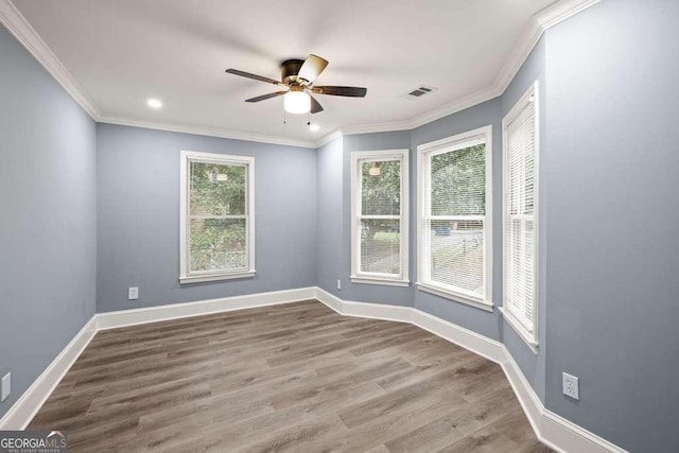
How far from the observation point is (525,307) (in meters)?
2.38

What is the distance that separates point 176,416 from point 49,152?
2307 mm

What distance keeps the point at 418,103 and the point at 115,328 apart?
15.1 feet

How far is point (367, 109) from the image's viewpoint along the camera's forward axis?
3549mm

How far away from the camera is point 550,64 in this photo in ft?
6.06

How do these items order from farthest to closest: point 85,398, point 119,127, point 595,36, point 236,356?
point 119,127
point 236,356
point 85,398
point 595,36

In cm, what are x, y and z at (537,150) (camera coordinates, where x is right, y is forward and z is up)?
(132, 200, 51)

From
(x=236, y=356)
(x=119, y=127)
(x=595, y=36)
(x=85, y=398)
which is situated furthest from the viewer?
(x=119, y=127)

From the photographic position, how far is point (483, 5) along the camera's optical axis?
1.80m

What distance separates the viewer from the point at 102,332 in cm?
365

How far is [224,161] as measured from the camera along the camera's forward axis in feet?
14.6

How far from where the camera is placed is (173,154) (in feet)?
13.5

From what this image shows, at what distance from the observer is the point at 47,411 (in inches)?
85.0

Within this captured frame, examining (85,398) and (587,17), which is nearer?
(587,17)

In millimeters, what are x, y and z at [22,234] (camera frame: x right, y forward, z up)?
(-2166, 2045, -58)

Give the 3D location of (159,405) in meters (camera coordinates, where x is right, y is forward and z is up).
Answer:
(-1.35, 2.24, -1.34)

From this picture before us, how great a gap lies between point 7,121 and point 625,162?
11.7 ft

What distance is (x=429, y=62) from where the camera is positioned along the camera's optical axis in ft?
8.09

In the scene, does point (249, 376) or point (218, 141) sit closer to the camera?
point (249, 376)

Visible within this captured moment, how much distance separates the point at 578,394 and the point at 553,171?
132 cm

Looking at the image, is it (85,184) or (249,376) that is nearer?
(249,376)

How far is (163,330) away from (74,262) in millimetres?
1282

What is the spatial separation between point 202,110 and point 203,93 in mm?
564
